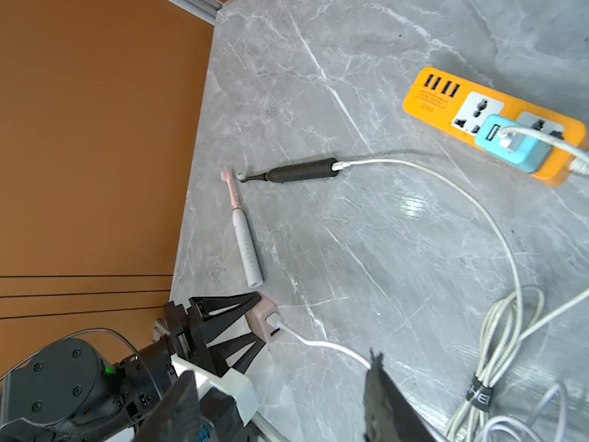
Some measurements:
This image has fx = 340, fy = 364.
Comparing how far the spot at pixel x=3, y=412 and the spot at pixel x=134, y=368 are from the camera, the farther is the spot at pixel x=134, y=368.
In the depth comparison of the spot at pixel x=63, y=313 and the spot at pixel x=429, y=223, the closer one is the spot at pixel x=429, y=223.
Relative to the camera, the spot at pixel x=475, y=301 sits at a depth of 338 mm.
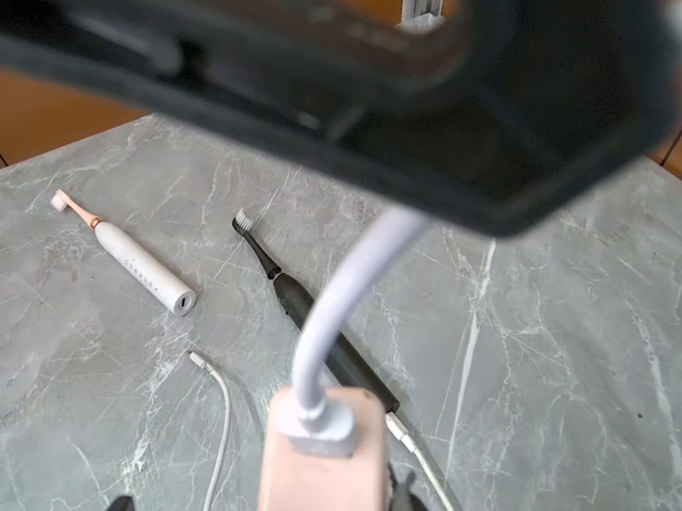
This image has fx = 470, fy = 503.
Comparing how far the spot at pixel x=325, y=481 and the spot at pixel x=450, y=327 are from the camera, the farther is the spot at pixel x=450, y=327.
In the depth comparison of the spot at pixel x=22, y=197 and the spot at pixel x=582, y=481, the closer one is the spot at pixel x=582, y=481.
Relative to the camera, the spot at pixel x=141, y=510 sits at a depth of 304 mm.
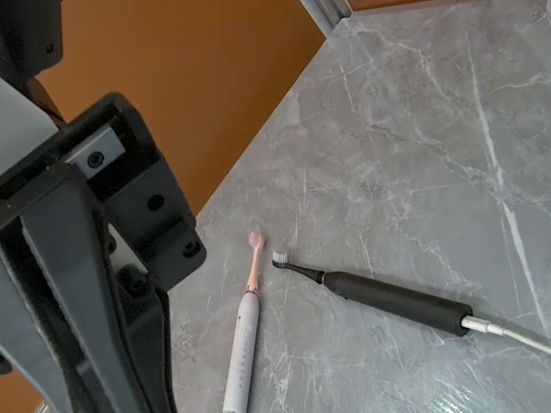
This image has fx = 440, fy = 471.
Comparing how far the spot at pixel x=275, y=255 and the spot at pixel x=501, y=301 are from the camera, the farther is the spot at pixel x=275, y=255.
In the depth comparison of the spot at pixel x=59, y=181 and the spot at pixel x=467, y=229, the closer one is the spot at pixel x=59, y=181.
Relative to the camera, the spot at pixel x=452, y=287 sits at a depth of 430 mm.
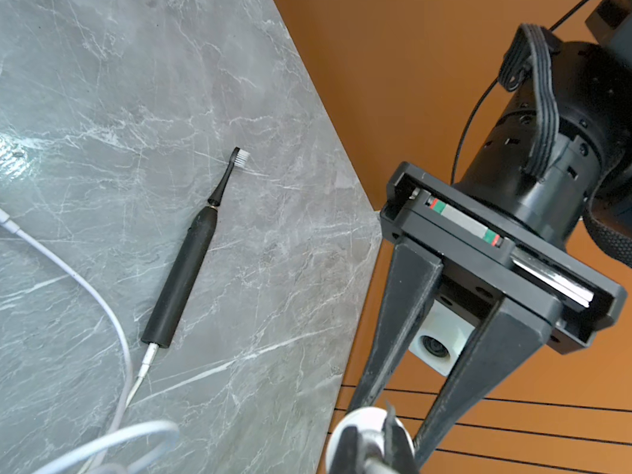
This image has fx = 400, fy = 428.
Comparing how far the spot at pixel x=433, y=287 and the spot at pixel x=292, y=370 are from the camera, the farther is the spot at pixel x=292, y=370.
In the depth comparison of the spot at pixel x=424, y=82 and the spot at pixel x=595, y=110, the closer one is the spot at pixel x=595, y=110.
Relative to the camera, the spot at pixel x=394, y=348 sits at a depth of 158 mm.
